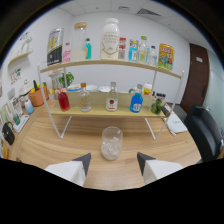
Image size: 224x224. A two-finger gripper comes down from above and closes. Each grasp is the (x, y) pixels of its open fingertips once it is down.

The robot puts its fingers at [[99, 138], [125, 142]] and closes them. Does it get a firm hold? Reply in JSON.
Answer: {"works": true}

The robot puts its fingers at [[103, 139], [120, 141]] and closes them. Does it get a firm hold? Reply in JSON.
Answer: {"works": false, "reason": "too_narrow"}

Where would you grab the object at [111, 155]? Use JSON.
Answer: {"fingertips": [[99, 138], [125, 140]]}

